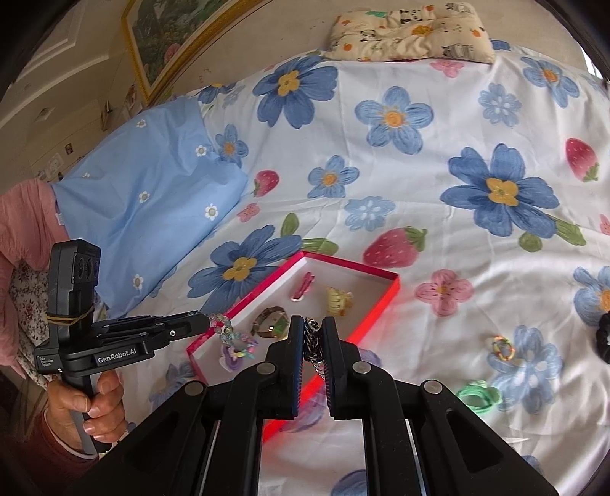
Of pixel column 177, row 176 and pixel column 489, row 253, which is a longer way from the camera? Answer: Pixel column 177, row 176.
Of pixel column 316, row 266 and the blue pillow at column 152, row 198, which is a longer way from the camera? Answer: The blue pillow at column 152, row 198.
Of pixel column 128, row 199 and pixel column 386, row 240, which is a longer way from the camera? Answer: Pixel column 128, row 199.
Of pixel column 375, row 324 and pixel column 127, row 367, which is a longer way from the camera? Answer: Pixel column 127, row 367.
Quick check: how far is pixel column 489, row 253 from the blue pillow at column 152, row 198? (in m) Round it. Answer: Somewhere around 0.96 m.
What's the spatial distance between pixel column 177, row 176 and pixel column 316, row 266? (in m) Round it. Answer: About 0.68 m, straight-line.
